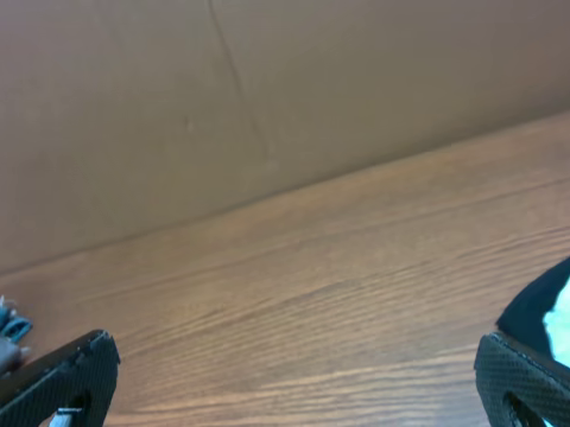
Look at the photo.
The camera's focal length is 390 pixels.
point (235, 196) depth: 70.2 cm
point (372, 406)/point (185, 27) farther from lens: Point (185, 27)
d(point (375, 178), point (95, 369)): 58.0 cm
